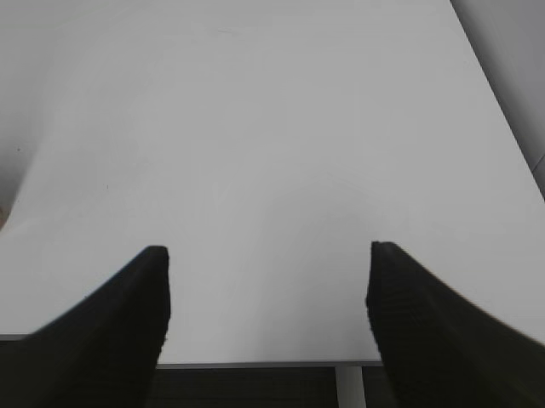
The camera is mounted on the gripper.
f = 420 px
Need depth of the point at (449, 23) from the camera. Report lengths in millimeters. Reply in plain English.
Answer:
The camera is separated from the point at (449, 23) by 569 mm.
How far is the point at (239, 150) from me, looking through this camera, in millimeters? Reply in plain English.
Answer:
The estimated depth of the point at (239, 150) from the camera is 447 mm.
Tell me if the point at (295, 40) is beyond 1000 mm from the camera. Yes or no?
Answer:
no
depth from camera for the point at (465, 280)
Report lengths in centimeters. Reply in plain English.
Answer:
The camera is separated from the point at (465, 280) by 35.8 cm.
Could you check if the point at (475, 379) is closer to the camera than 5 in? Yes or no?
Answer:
yes
